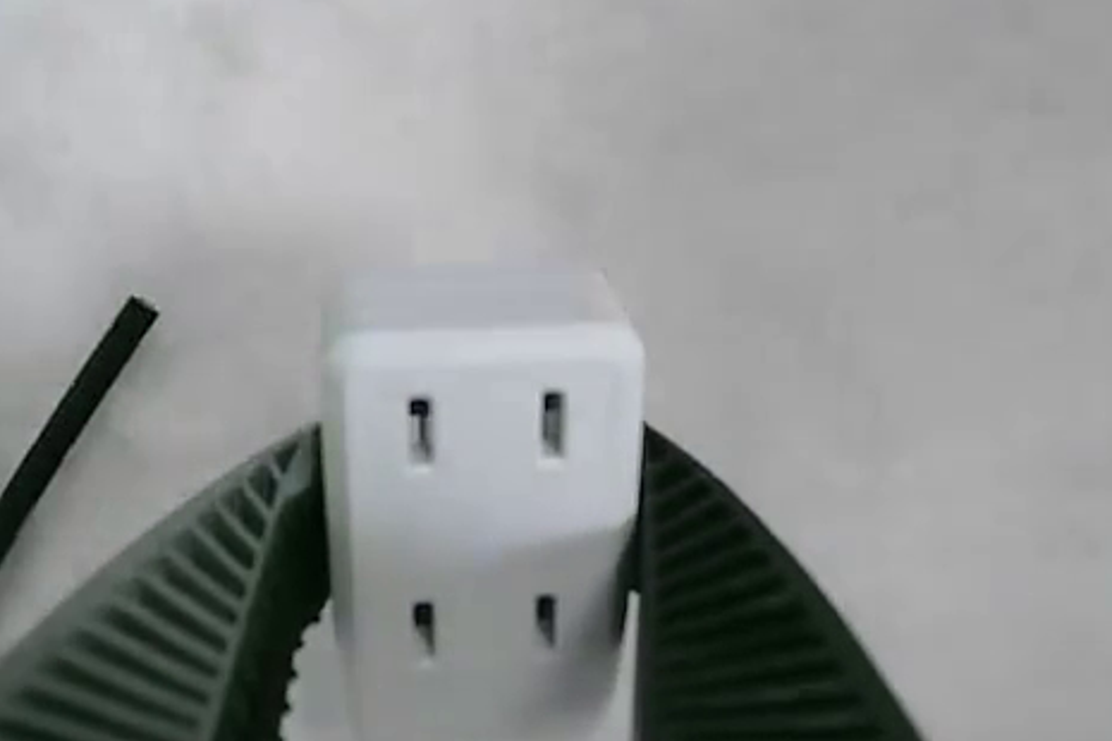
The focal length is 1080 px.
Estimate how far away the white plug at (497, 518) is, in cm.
11.0
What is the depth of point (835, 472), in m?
0.158
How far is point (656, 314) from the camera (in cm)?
15.7
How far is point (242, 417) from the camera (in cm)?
16.2
